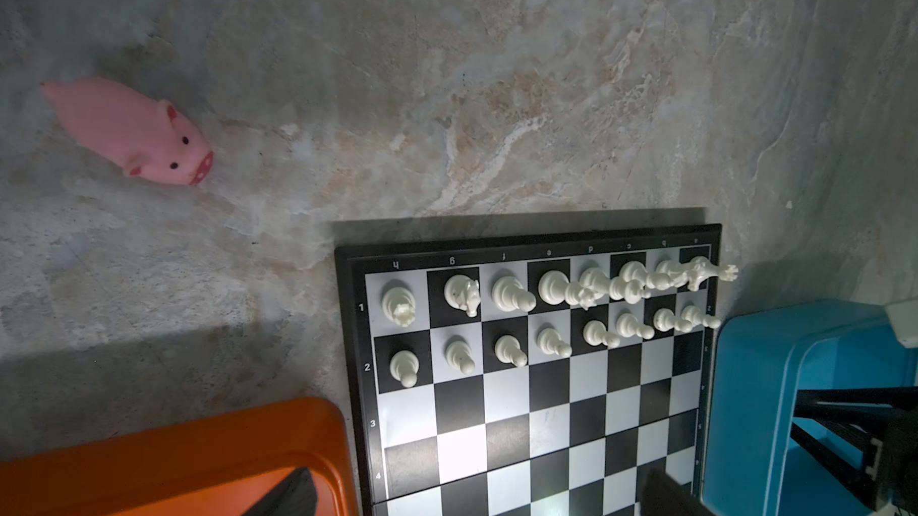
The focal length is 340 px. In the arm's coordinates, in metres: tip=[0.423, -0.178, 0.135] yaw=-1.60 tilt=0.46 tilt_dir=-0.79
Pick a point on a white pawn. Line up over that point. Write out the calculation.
White pawn: at (405, 363)
Spot straight below the gripper: (416, 363)
Gap right in the picture ≈ -0.005 m
Gap up in the picture ≈ 0.001 m
Picture right, in the arm's axes = (cos(yaw), sin(yaw)) = (cos(-1.60), sin(-1.60)) = (-0.029, -1.000)
Picture up, in the arm's axes = (-sin(yaw), cos(yaw)) = (1.000, -0.029)
Move = gap right × picture right + gap up × picture up = -0.005 × (-0.029, -1.000) + 0.001 × (1.000, -0.029) = (0.001, 0.005) m
Target = tip + move = (0.423, -0.178) + (0.001, 0.005) = (0.424, -0.173) m
Length of the move = √(0.001² + 0.005²) = 0.005 m
Lined up before moving (within 0.02 m)? 0.005 < 0.02, so yes
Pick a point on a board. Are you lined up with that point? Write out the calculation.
Board: at (509, 458)
Spot straight below the gripper: (416, 363)
Gap right in the picture ≈ 0.062 m
Gap up in the picture ≈ -0.073 m
Picture right, in the arm's axes = (cos(yaw), sin(yaw)) = (cos(-1.60), sin(-1.60)) = (-0.029, -1.000)
Picture up, in the arm's axes = (-sin(yaw), cos(yaw)) = (1.000, -0.029)
Move = gap right × picture right + gap up × picture up = 0.062 × (-0.029, -1.000) + (-0.073) × (1.000, -0.029) = (-0.075, -0.060) m
Target = tip + move = (0.423, -0.178) + (-0.075, -0.060) = (0.348, -0.238) m
Length of the move = √((-0.075)² + (-0.060)²) = 0.096 m
Lined up (within 0.02 m)? 0.096 ≥ 0.02, so no
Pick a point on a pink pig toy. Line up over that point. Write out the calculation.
Pink pig toy: at (136, 130)
Spot straight below the gripper: (416, 363)
Gap right in the picture ≈ -0.108 m
Gap up in the picture ≈ 0.104 m
Picture right, in the arm's axes = (cos(yaw), sin(yaw)) = (cos(-1.60), sin(-1.60)) = (-0.029, -1.000)
Picture up, in the arm's axes = (-sin(yaw), cos(yaw)) = (1.000, -0.029)
Move = gap right × picture right + gap up × picture up = -0.108 × (-0.029, -1.000) + 0.104 × (1.000, -0.029) = (0.107, 0.105) m
Target = tip + move = (0.423, -0.178) + (0.107, 0.105) = (0.530, -0.073) m
Length of the move = √(0.107² + 0.105²) = 0.150 m
Lined up before moving (within 0.02 m)? 0.150 ≥ 0.02, so no
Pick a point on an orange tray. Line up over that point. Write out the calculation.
Orange tray: at (112, 508)
Spot straight below the gripper: (416, 363)
Gap right in the picture ≈ -0.117 m
Gap up in the picture ≈ -0.027 m
Picture right, in the arm's axes = (cos(yaw), sin(yaw)) = (cos(-1.60), sin(-1.60)) = (-0.029, -1.000)
Picture up, in the arm's axes = (-sin(yaw), cos(yaw)) = (1.000, -0.029)
Move = gap right × picture right + gap up × picture up = -0.117 × (-0.029, -1.000) + (-0.027) × (1.000, -0.029) = (-0.024, 0.118) m
Target = tip + move = (0.423, -0.178) + (-0.024, 0.118) = (0.399, -0.060) m
Length of the move = √((-0.024)² + 0.118²) = 0.120 m
Lined up before moving (within 0.02 m)? 0.120 ≥ 0.02, so no
